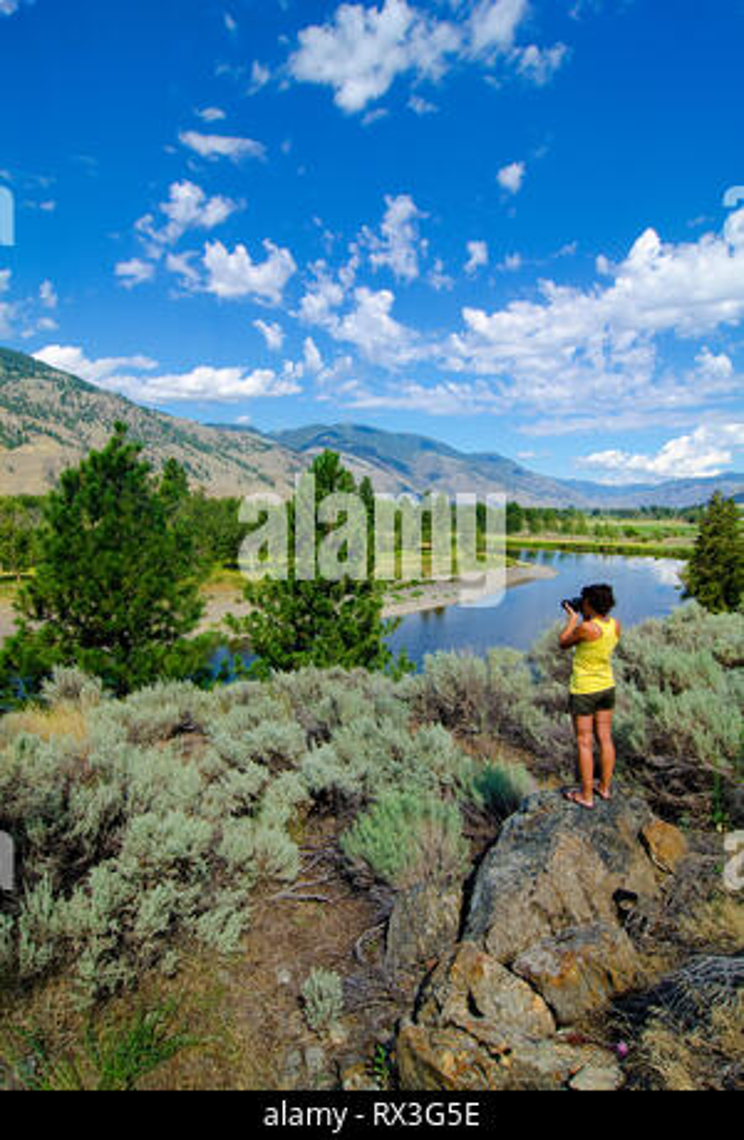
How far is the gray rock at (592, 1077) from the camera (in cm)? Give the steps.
Edges: (569, 1078), (623, 1078)
Real size ≈ 25.7 cm
Apparent size = 623 − 569 = 54 px
Focal length ≈ 550 px
Depth = focal length × real size / apparent size = 550 × 25.7 / 54 = 261.8 cm
